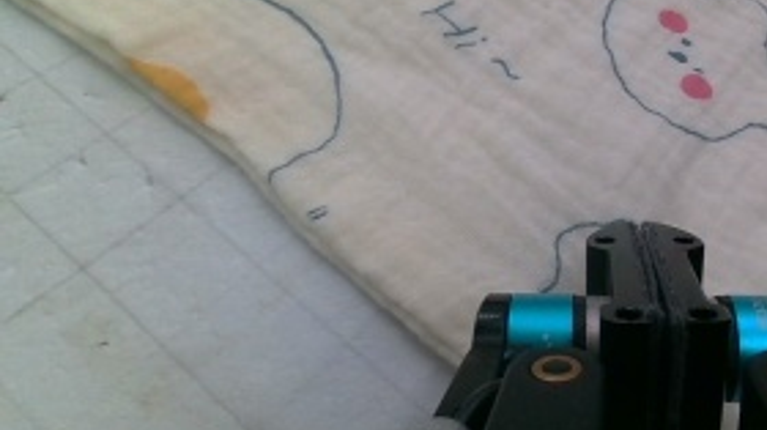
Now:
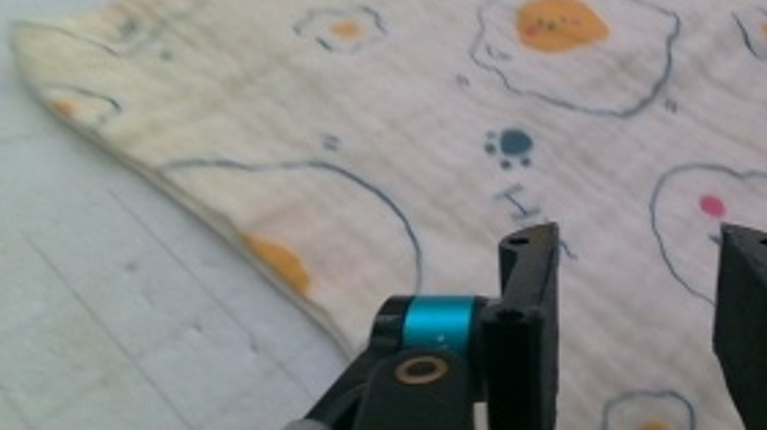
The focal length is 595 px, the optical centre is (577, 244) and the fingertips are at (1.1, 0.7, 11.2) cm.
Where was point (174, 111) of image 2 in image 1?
out of view
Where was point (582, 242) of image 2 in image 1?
[523, 61]
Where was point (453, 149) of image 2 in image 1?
out of view
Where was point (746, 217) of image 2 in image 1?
[710, 33]
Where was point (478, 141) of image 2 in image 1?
out of view
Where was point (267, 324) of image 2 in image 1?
[163, 155]
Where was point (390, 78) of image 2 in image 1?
out of view
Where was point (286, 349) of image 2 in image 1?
[186, 180]
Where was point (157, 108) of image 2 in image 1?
out of view
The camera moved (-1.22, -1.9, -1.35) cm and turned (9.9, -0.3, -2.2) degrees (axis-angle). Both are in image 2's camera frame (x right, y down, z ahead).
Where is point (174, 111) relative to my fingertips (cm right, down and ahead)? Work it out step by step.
Same point in image 1: out of view, so can't triangulate
Depth by eye: about 17.3 cm
Right of the camera: about -11.9 cm
Down from the camera: about -3.9 cm
Offset = (right, down, depth) - fingertips = (-11.9, -3.9, 17.3) - (1.1, 0.7, 11.2) = (-13.0, -4.6, 6.1) cm
If I closed now, would that point be between the fingertips? no
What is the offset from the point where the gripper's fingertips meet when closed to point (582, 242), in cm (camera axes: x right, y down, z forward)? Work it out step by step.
Same point in image 1: (523, 61)
Lens distortion: small
Without the rotation = (523, 61) rotated by (-9.9, 0.3, 2.2) degrees = (533, 167)
Parallax in y = 167 - 242 = -75 px
Pixels from centre = 167 - 244 = -77 px
Depth = (focal length * move down - pixels from centre * move ahead) / parallax = (595 * (-1.9) - (-77) * (-1.35)) / (-75) = (-1130.5 - 103.95) / (-75) = -1234.45 / (-75) = 16.5 cm
Right of the camera = (x - centre x) * depth / focal length = (582 - 577) * 16.5 / 595 = 0.1 cm
Down from the camera = (y - centre y) * depth / focal length = (242 - 244) * 16.5 / 595 = -0.1 cm
Offset = (right, down, depth) - fingertips = (0.1, -0.1, 16.5) - (1.1, 0.7, 11.2) = (-1.0, -0.8, 5.3) cm
If I closed now, would that point be between the fingertips? no
